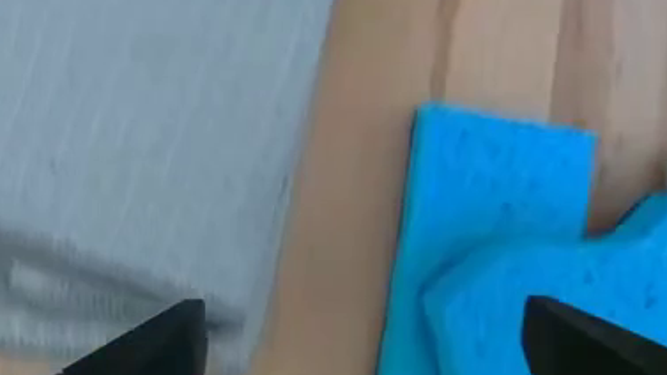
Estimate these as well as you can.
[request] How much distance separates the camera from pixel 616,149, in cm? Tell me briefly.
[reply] From where the picture was taken, pixel 616,149 is about 22.2 centimeters away.
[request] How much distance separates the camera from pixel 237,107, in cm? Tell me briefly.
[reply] From where the picture was taken, pixel 237,107 is about 17.5 centimeters away.
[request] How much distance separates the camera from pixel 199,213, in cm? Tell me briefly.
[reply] From where the picture was taken, pixel 199,213 is about 17.4 centimeters away.
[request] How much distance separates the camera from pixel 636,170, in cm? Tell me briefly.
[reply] From where the picture was taken, pixel 636,170 is about 22.3 centimeters away.
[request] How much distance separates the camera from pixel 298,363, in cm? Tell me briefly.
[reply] From where the picture was taken, pixel 298,363 is about 19.5 centimeters away.
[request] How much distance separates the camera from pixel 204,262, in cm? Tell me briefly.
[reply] From where the picture was taken, pixel 204,262 is about 17.3 centimeters away.
